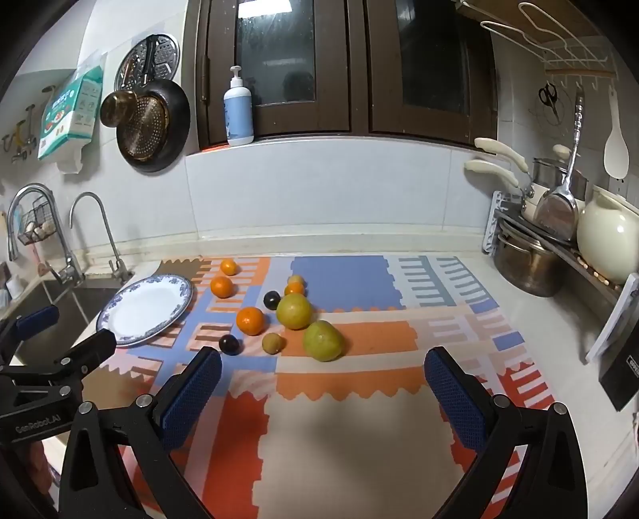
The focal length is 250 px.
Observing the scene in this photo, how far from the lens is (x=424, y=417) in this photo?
0.213 metres

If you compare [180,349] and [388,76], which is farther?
[388,76]

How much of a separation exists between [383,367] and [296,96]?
55.9 cm

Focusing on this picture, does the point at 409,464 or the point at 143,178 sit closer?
the point at 409,464

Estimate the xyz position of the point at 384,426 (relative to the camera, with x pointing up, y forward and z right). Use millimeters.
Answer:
(-154, 210, 62)

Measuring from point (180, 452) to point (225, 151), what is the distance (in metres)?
0.521

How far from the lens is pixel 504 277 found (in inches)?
17.11

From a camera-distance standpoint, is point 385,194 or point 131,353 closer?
point 131,353

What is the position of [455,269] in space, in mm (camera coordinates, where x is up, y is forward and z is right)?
(12, 462, 277)

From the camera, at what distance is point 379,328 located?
0.337 meters

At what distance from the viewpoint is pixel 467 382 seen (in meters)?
0.074

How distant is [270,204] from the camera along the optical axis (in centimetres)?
50.7

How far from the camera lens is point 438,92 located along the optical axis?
0.419 meters

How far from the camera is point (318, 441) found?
0.655 ft

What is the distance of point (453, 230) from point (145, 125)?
29.57 inches

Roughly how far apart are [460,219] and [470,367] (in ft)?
1.280

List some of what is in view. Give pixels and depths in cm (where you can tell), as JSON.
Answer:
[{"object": "blue-rimmed white plate", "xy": [148, 310], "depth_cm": 36.7}, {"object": "cream jug", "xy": [607, 244]}]

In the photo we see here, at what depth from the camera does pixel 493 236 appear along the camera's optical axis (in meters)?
0.495
